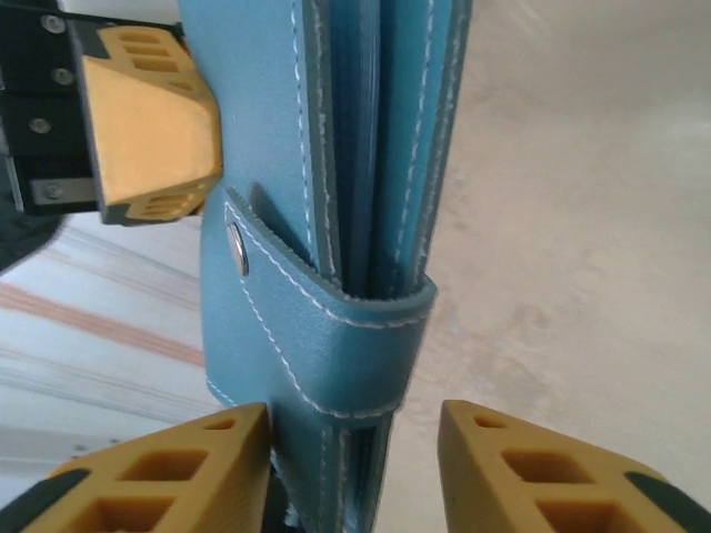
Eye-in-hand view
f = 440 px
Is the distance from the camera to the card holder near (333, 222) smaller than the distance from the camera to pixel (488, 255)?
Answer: Yes
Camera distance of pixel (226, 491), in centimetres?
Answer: 6.6
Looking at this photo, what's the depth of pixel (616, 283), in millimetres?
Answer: 277
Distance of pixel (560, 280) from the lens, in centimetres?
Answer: 31.1
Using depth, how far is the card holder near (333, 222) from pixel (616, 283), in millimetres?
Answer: 277
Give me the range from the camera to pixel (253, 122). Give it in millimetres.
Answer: 74
